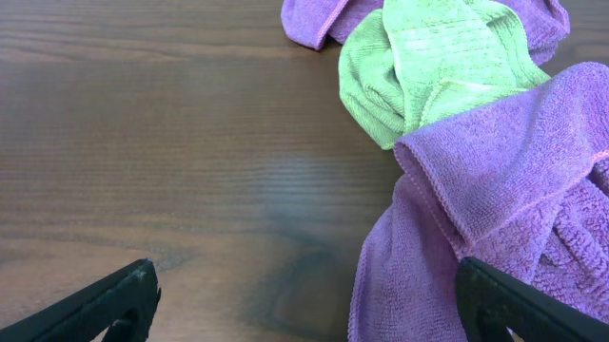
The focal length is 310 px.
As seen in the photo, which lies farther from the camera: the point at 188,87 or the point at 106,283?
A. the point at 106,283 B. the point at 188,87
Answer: B. the point at 188,87
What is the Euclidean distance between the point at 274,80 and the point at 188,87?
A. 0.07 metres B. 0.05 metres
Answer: A. 0.07 metres
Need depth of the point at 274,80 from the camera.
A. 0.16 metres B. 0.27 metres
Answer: B. 0.27 metres
